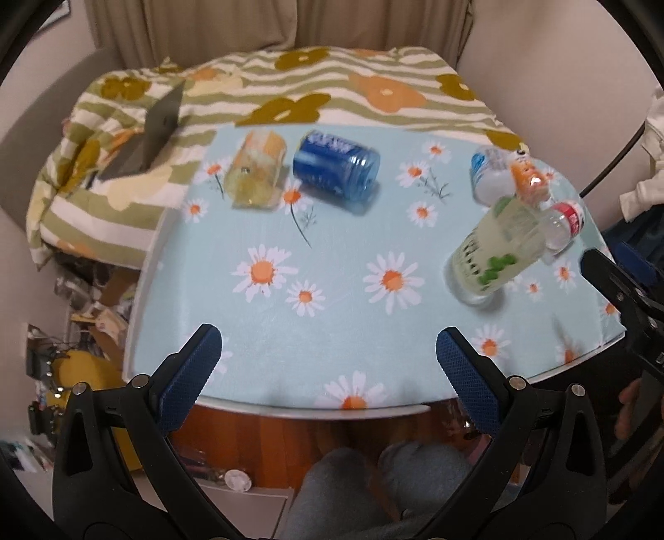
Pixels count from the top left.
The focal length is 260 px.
Q1. Which one is closer to the lens, pixel (397, 162) or pixel (267, 434), in this image?
A1. pixel (397, 162)

Q2. Which one is closer to the lens, pixel (362, 446) or pixel (503, 324), in this image?
A2. pixel (503, 324)

Q3. Which one is closer to the lens, pixel (191, 253) or pixel (201, 82), in this image?
A3. pixel (191, 253)

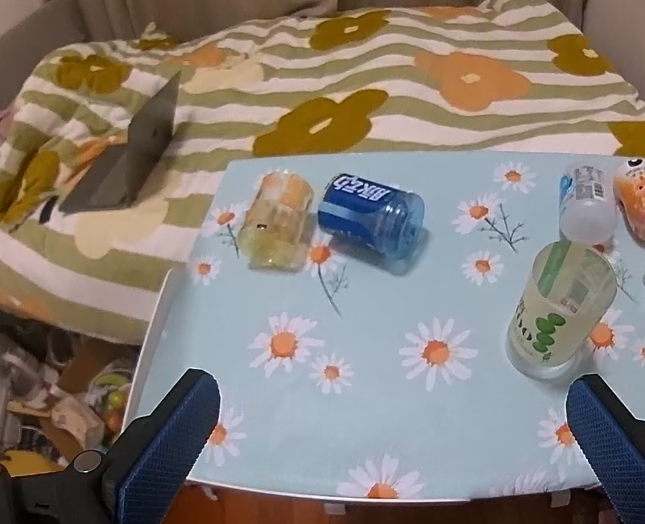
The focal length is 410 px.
Q4. Which one is closer to the lens, pixel (151, 47) or pixel (180, 461), in this image?
A4. pixel (180, 461)

Q5. Which one is closer to the lens, pixel (640, 8) or pixel (395, 435), in this image?
A5. pixel (395, 435)

Q6. Which one is closer to the lens, pixel (387, 250) or pixel (578, 44), in this image?
A6. pixel (387, 250)

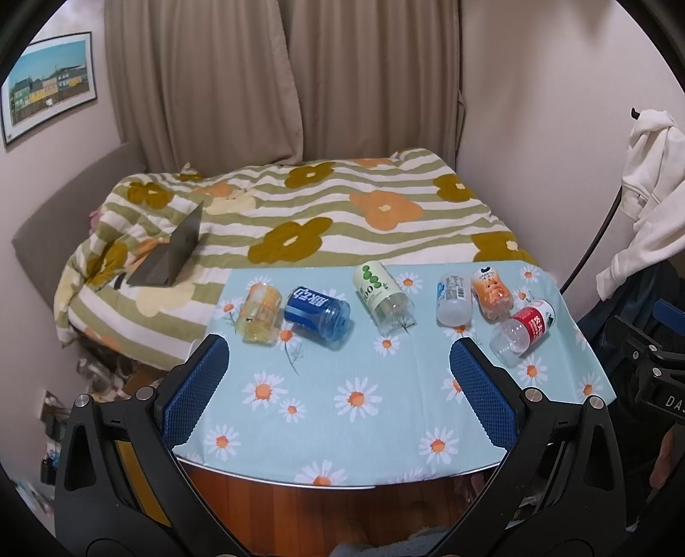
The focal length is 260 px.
Q7. Which one is closer to the lens, pixel (286, 209) or pixel (463, 223), in this image?
A7. pixel (463, 223)

Q8. Which one is closer to the lens, pixel (370, 61) or pixel (432, 149), in this image?
A8. pixel (370, 61)

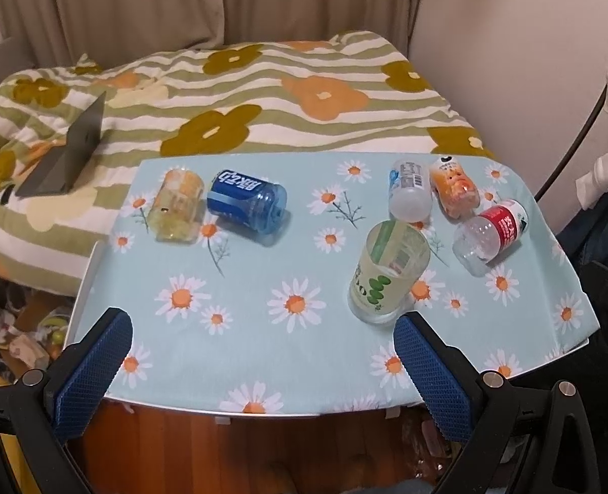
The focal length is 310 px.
Q9. Which one is closer to the lens, pixel (456, 113) or pixel (69, 406), in this image?
A9. pixel (69, 406)

Q10. Which one is closer to the lens, pixel (243, 481) or pixel (157, 172), in this image?
A10. pixel (157, 172)

